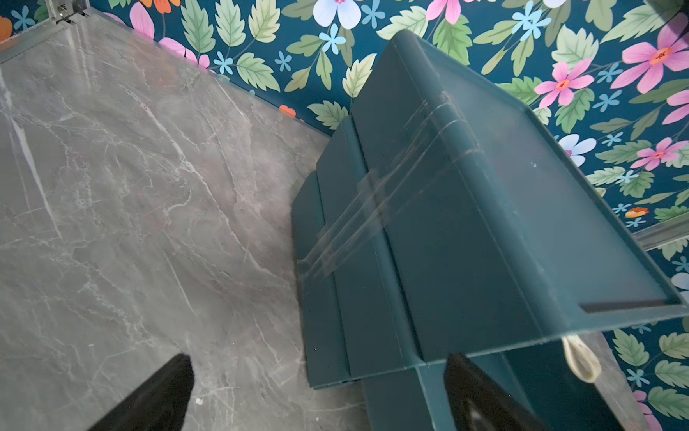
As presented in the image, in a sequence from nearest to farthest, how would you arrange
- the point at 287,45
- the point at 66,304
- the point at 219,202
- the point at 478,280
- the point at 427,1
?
the point at 478,280 → the point at 66,304 → the point at 219,202 → the point at 427,1 → the point at 287,45

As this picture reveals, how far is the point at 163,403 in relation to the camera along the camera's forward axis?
0.072 m

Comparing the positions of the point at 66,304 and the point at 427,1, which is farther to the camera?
the point at 427,1

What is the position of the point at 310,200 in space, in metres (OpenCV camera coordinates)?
(-0.041, -0.016, 0.296)

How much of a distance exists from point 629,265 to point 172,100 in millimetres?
487

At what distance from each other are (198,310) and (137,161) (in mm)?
173

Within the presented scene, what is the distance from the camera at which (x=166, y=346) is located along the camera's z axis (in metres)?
0.208

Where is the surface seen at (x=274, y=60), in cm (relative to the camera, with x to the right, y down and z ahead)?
(-11.7, -23.9, 42.5)

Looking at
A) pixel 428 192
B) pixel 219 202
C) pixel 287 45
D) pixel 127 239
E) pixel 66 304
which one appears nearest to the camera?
pixel 428 192

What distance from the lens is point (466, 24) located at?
15.52 inches

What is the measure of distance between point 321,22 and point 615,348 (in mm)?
916

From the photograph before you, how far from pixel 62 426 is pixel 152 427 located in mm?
182

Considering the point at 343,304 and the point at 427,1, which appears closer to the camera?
the point at 343,304

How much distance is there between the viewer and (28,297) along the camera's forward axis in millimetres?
178

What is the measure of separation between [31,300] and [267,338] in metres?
0.187

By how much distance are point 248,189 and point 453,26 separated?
36.8 cm

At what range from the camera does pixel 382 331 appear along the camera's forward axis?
6.96 inches

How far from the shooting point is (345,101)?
18.72 inches

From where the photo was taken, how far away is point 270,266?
294mm

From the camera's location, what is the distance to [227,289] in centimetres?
25.7

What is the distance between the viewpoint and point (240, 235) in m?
0.293

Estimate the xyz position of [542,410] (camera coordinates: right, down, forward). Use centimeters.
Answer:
(21.6, 20.1, 30.1)
